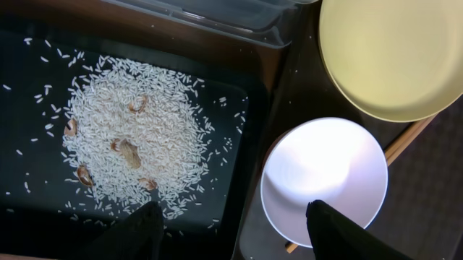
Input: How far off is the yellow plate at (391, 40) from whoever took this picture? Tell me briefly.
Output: Around 245 mm.
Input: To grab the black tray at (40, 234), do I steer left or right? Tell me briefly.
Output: Left!
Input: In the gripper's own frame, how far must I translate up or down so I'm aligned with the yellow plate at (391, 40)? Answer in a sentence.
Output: In the gripper's frame, the vertical correction needed to align with the yellow plate at (391, 40) is 50 mm up.
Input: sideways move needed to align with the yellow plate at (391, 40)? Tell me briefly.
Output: From here, 167 mm right.
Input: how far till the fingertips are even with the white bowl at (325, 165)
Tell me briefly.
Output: Roughly 138 mm.
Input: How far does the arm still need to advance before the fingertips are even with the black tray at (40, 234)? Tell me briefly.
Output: About 83 mm.
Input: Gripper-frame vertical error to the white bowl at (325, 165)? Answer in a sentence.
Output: The up/down move of the end effector in its own frame that lines it up with the white bowl at (325, 165) is 72 mm down.
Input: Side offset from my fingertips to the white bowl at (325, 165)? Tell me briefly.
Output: Roughly 99 mm right.
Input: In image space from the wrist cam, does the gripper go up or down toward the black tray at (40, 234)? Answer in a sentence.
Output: Go down to aim at the black tray at (40, 234).
